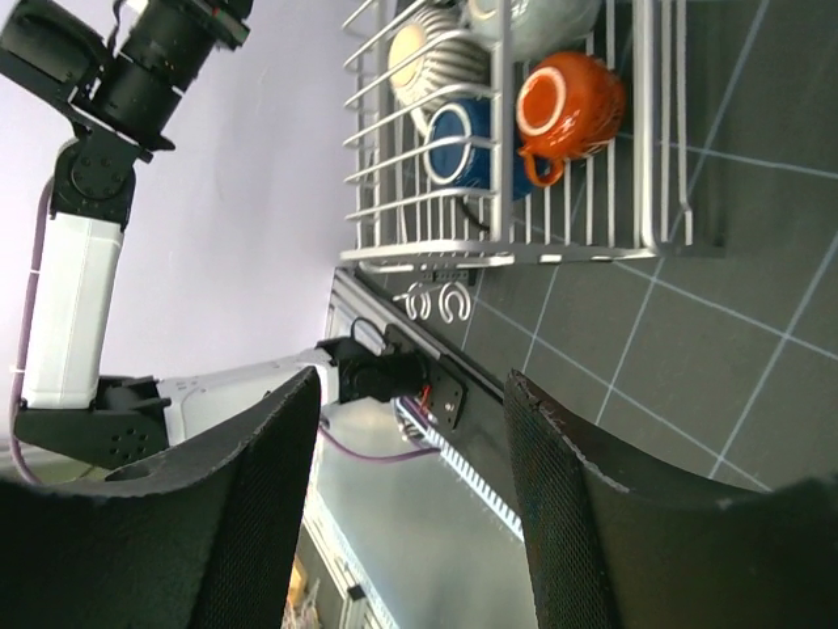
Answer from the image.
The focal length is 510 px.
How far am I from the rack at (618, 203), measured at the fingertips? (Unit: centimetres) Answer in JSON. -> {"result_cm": 38.2}
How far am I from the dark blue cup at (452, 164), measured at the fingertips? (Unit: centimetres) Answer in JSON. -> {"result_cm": 34.8}
